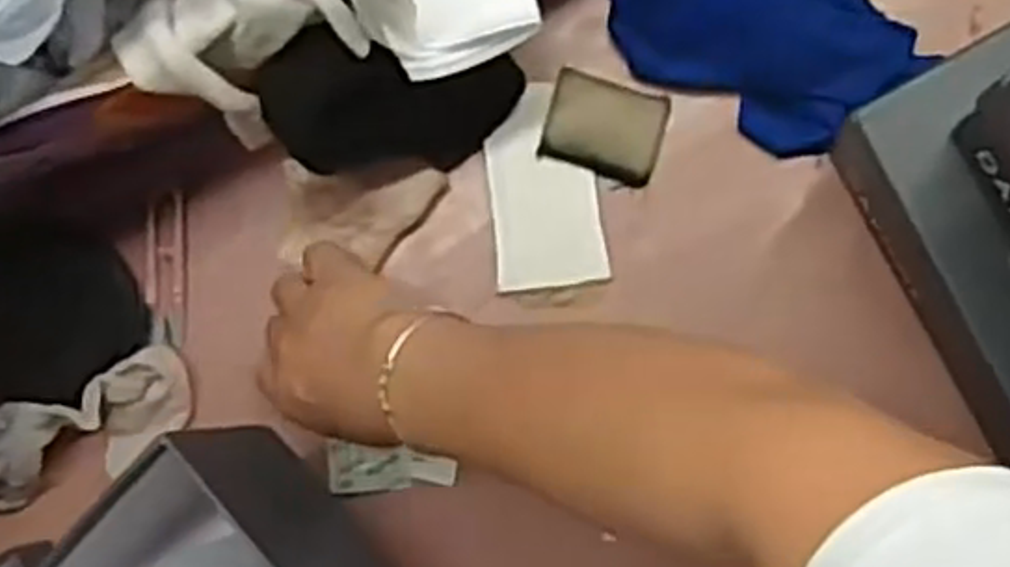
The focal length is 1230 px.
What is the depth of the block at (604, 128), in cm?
62.5
